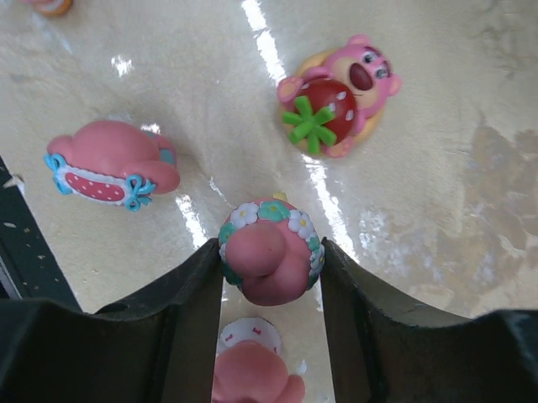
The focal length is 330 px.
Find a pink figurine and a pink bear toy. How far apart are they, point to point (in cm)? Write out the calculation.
Pink figurine: pixel (357, 65), depth ≈ 15.4 cm
Pink bear toy: pixel (113, 163), depth ≈ 13.8 cm
Offset in the image plane ≈ 11.7 cm
Depth offset = 15.4 − 13.8 = 1.6 cm
Total distance = √(offset in the image plane² + depth offset²) = √(11.7² + 1.6²) = 11.8 cm
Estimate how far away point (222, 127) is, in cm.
19.1
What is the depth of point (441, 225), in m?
0.204
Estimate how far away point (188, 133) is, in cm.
19.0
